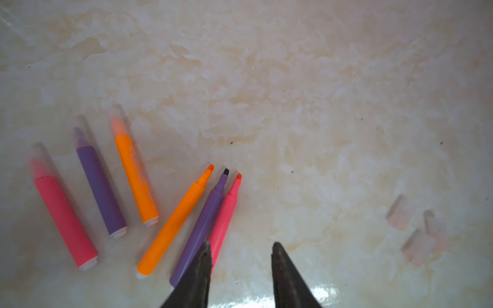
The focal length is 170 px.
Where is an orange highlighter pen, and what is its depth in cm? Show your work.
Location: (144, 201)
Endpoints: (110, 106), (152, 224)
Apparent size = √((152 - 110)² + (224 - 106)²) = 125 px
Physical size ≈ 14.2 cm
Depth = focal length · physical size / apparent size = 170 · 14.2 / 125 = 19.3 cm
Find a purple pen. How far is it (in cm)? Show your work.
Location: (103, 194)
Endpoints: (72, 118), (120, 236)
Apparent size = √((120 - 72)² + (236 - 118)²) = 127 px
Physical size ≈ 14.2 cm
Depth = focal length · physical size / apparent size = 170 · 14.2 / 127 = 19.0 cm
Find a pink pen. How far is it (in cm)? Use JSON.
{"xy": [218, 234], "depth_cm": 17.9}
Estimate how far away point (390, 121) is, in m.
0.247
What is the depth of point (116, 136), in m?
0.195
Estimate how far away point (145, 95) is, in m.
0.218
